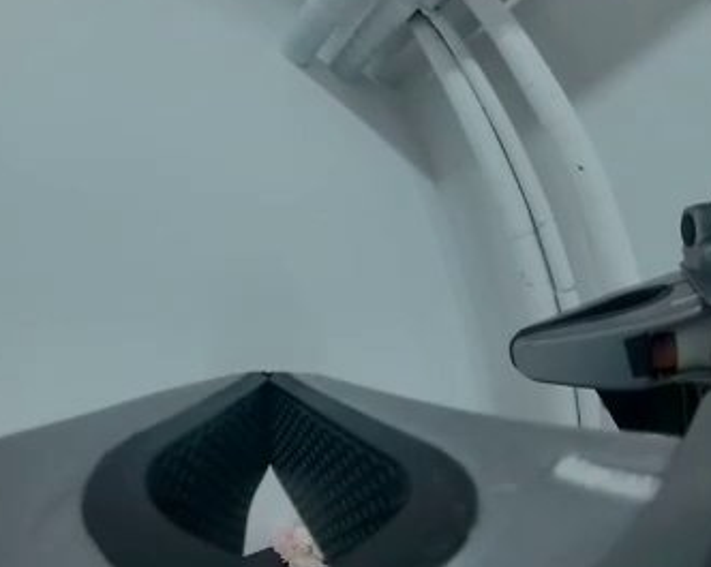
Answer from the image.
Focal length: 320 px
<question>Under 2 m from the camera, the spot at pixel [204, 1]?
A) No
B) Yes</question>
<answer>B) Yes</answer>
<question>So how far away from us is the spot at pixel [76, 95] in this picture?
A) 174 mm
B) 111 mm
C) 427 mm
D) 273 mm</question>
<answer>C) 427 mm</answer>
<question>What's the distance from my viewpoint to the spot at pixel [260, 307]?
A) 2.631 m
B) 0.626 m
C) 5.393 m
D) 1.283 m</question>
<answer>B) 0.626 m</answer>
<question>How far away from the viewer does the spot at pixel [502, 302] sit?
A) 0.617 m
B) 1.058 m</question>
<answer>B) 1.058 m</answer>
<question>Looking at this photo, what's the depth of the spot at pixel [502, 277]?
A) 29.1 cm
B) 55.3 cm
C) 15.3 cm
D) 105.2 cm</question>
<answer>D) 105.2 cm</answer>
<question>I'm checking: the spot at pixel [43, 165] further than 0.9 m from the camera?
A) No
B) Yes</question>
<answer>A) No</answer>
